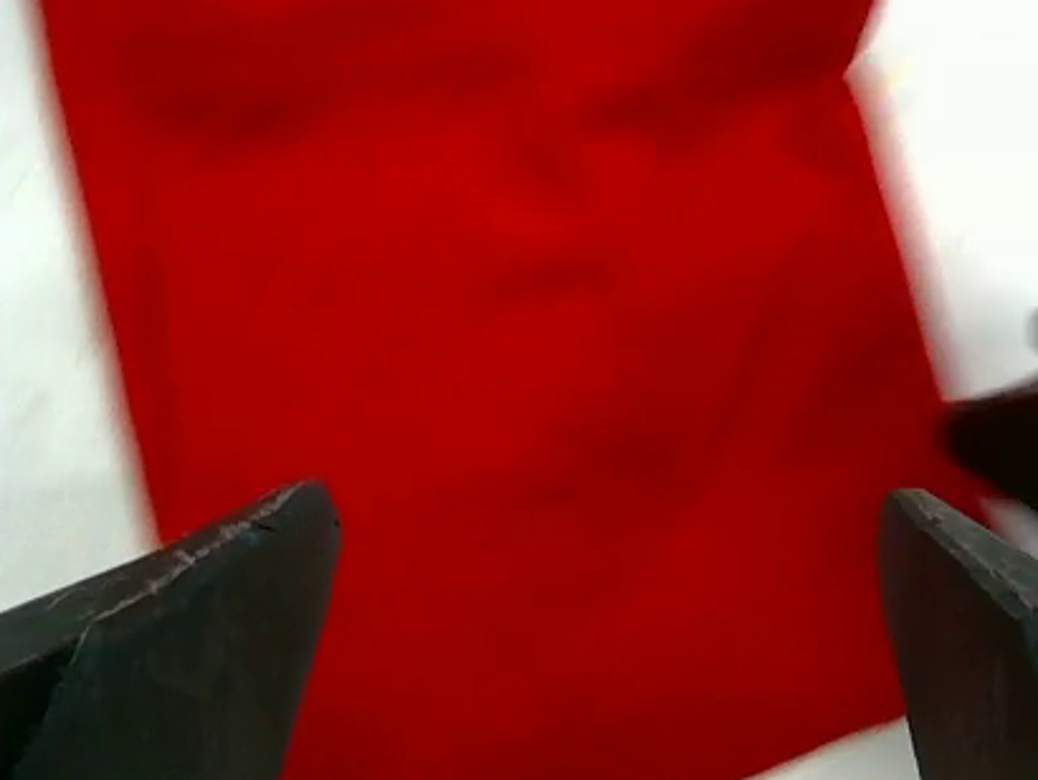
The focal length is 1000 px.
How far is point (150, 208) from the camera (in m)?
0.235
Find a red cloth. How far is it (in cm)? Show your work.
Location: (467, 132)
Opposite edges: (123, 359), (877, 192)
Size in the image = √((877 − 123)² + (359 − 192)²) = 772 px
Real size ≈ 20.5 cm
Depth = focal length × real size ÷ size in the image = 1000 × 20.5 ÷ 772 = 26.6 cm
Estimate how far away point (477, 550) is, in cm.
23.6
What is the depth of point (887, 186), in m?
0.296
